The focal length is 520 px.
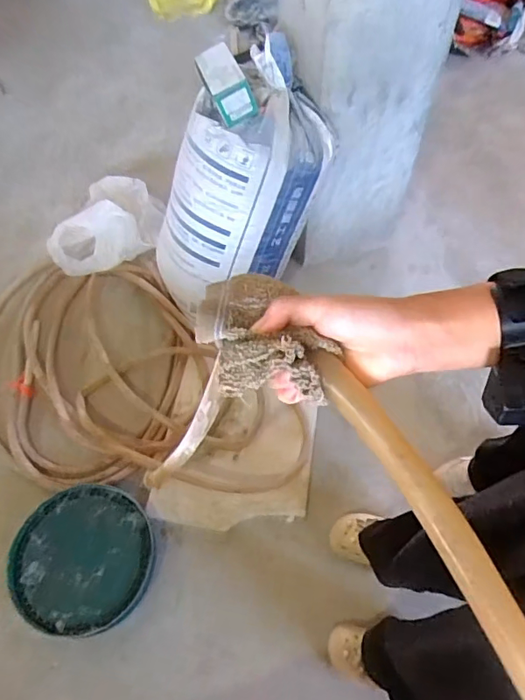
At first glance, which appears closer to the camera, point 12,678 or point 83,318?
point 12,678

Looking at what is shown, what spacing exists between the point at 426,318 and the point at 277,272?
1068 millimetres

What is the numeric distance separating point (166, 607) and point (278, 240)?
87.0cm

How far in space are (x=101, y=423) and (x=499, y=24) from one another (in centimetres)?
220.5

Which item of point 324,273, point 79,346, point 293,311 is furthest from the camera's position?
point 324,273

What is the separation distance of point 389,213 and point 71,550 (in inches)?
49.95

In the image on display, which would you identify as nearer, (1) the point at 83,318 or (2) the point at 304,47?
(2) the point at 304,47

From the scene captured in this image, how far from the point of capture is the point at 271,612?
1.109 metres

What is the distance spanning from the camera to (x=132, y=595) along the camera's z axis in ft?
3.576

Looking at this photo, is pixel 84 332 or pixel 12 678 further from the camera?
pixel 84 332

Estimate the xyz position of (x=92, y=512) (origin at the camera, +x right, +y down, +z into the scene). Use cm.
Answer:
(-37.7, 35.9, 114.3)

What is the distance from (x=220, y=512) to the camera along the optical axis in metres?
1.207

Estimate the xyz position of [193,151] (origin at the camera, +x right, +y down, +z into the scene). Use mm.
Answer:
(-154, -443, 1156)

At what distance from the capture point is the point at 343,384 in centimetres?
33.3

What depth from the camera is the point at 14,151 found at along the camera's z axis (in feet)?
5.922

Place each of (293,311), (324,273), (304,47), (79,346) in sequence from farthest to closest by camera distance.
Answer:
(324,273), (79,346), (304,47), (293,311)

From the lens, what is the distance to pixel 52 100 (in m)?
1.901

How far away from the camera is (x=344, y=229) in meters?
1.591

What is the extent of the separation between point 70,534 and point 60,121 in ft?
4.787

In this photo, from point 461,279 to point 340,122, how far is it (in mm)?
723

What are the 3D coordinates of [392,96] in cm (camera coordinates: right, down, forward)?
(29.8, -58.1, 118.5)

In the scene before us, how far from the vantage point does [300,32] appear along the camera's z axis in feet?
3.910

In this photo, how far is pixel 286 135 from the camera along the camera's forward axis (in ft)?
3.680
